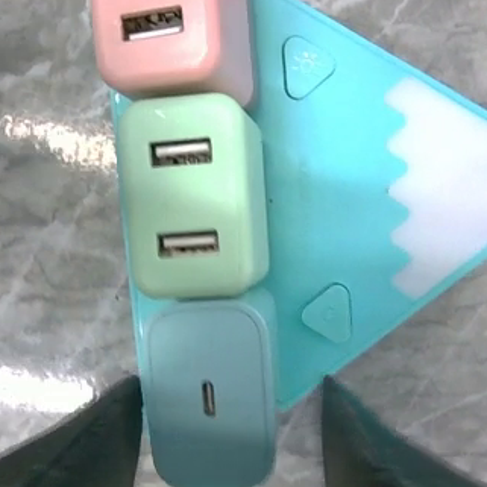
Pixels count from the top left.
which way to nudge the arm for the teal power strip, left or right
right
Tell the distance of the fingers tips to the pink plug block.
8.4 centimeters
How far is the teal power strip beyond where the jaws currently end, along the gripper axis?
4.5 centimeters
